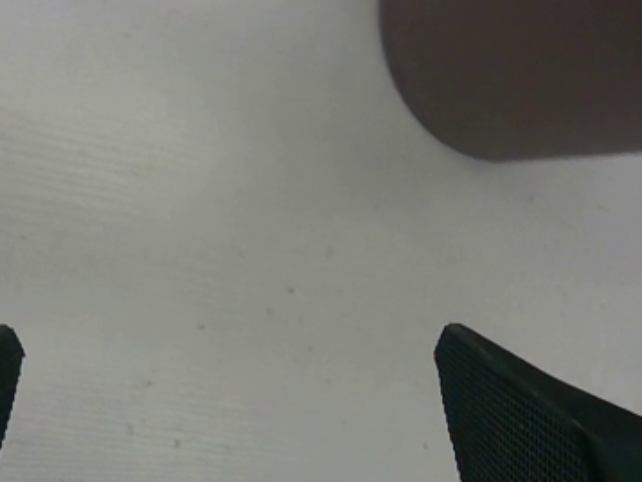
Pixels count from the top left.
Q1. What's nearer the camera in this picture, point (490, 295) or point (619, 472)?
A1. point (619, 472)

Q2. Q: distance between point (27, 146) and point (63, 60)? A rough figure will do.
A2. 0.04 meters

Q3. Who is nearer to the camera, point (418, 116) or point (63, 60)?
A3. point (63, 60)

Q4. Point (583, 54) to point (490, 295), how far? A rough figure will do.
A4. 0.17 meters

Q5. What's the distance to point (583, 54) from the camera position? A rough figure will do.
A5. 0.28 meters

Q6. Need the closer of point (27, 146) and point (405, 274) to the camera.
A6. point (27, 146)

